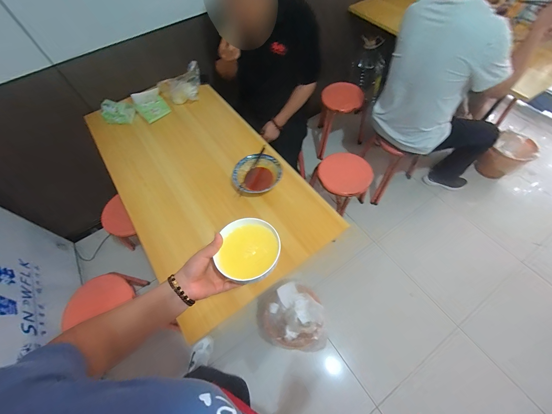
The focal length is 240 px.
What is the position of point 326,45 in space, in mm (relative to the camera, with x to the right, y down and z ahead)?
(348, -1109, 1669)

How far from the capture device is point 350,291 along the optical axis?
152.1 centimetres

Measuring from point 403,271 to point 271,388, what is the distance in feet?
3.33

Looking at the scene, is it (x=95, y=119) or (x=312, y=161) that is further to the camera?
(x=312, y=161)

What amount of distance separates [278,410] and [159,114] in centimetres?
155.7

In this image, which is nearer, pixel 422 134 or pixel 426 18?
pixel 426 18

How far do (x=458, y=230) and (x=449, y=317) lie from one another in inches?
19.58

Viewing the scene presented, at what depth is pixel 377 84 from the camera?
1.91 m

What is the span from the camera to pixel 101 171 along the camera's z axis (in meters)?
1.44

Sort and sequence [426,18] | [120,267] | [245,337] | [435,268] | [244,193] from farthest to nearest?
1. [120,267]
2. [435,268]
3. [245,337]
4. [426,18]
5. [244,193]

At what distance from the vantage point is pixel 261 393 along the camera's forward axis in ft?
4.23

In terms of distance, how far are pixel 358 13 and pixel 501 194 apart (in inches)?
62.12

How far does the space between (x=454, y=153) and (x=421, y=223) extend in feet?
1.58

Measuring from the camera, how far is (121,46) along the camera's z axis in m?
1.07

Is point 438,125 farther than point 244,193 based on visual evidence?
Yes

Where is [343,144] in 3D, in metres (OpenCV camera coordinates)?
(0.558, -0.518, 2.016)

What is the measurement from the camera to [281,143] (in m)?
1.37

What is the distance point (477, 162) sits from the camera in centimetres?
168.0

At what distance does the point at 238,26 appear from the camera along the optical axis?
92.7 cm

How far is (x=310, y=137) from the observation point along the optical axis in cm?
156.3

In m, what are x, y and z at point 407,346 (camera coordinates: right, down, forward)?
(0.696, 0.736, 1.287)

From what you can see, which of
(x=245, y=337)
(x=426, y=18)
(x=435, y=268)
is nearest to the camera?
(x=426, y=18)

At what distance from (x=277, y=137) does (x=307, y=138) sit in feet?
0.97
